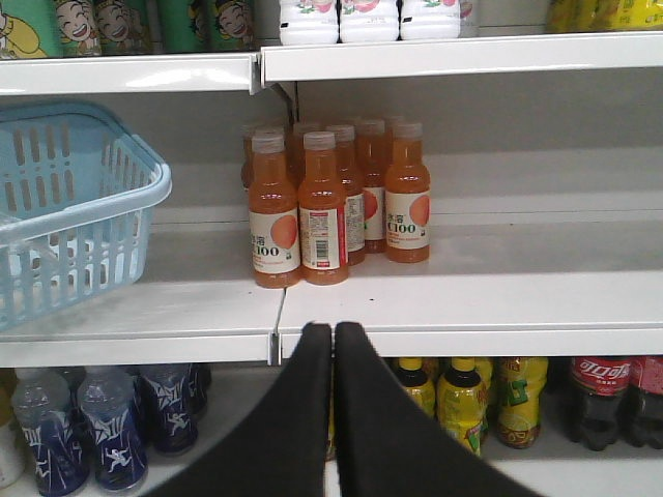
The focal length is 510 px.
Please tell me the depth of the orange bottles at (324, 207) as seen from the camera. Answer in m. 0.644
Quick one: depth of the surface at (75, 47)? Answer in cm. 57.1
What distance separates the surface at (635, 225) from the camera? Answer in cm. 84.4
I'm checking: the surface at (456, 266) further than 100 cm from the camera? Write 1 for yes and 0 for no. 0
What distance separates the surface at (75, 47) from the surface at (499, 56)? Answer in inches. 17.7
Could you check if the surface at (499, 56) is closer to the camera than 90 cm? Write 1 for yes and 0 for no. 1
